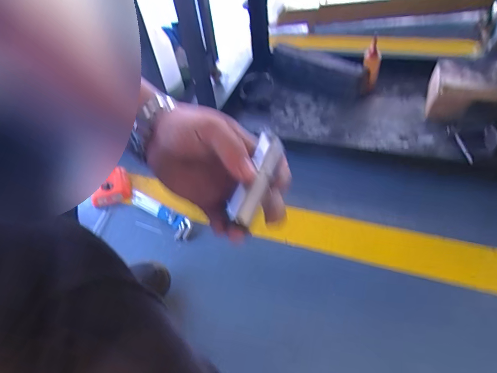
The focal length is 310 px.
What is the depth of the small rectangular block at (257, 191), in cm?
25.6
